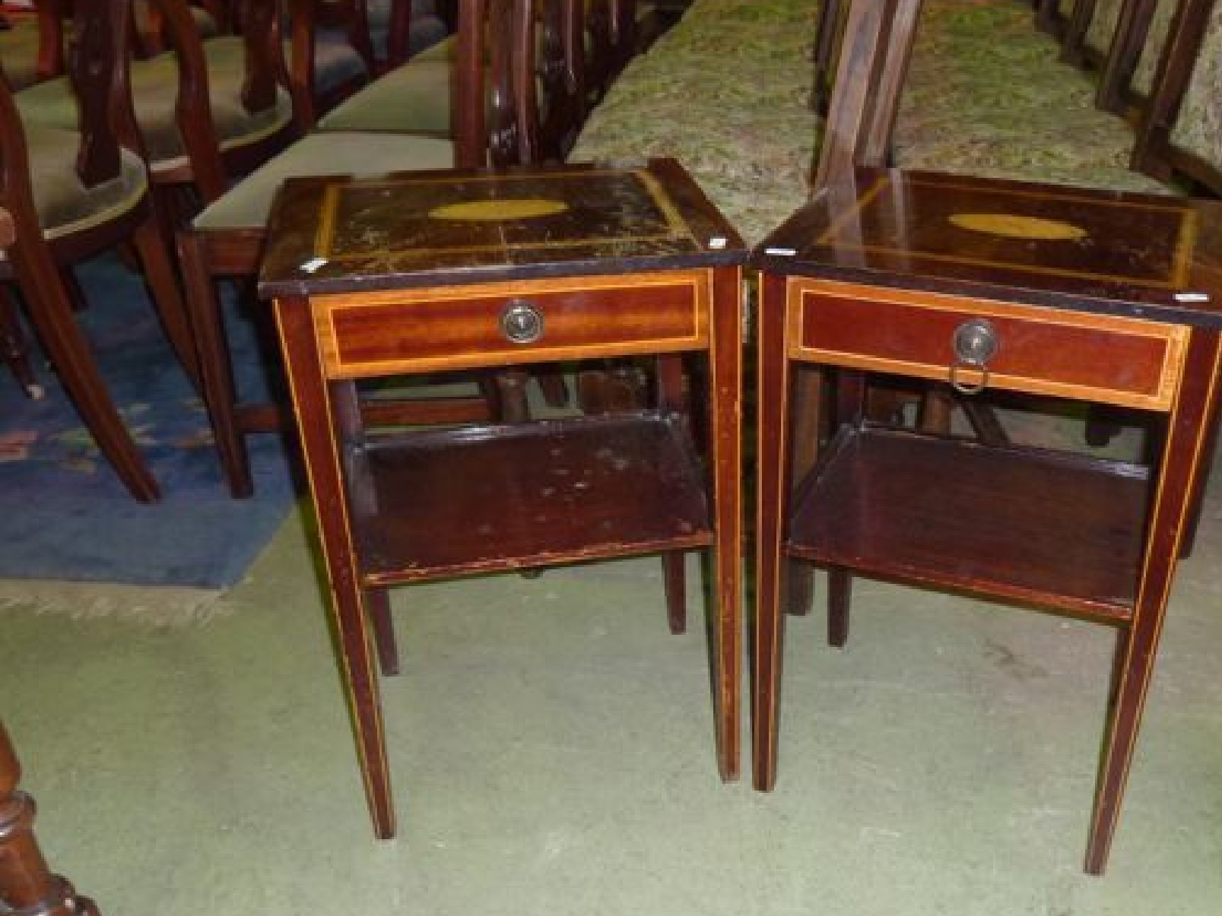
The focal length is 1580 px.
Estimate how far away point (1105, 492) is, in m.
1.696
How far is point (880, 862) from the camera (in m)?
1.740
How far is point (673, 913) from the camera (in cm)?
167.0
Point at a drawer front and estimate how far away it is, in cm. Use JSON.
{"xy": [1016, 344], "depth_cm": 142.7}
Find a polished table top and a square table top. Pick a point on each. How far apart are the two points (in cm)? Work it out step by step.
Polished table top: pixel (490, 226), depth ≈ 153.9 cm
Square table top: pixel (1019, 243), depth ≈ 150.8 cm
Difference across the image ≈ 51.0 cm
Depth difference = 153.9 − 150.8 = 3.1 cm
Distance = √(difference across the image² + depth difference²) = √(51.0² + 3.1²) = 51.1 cm
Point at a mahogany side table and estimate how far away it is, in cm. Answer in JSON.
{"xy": [977, 338], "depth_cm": 142.5}
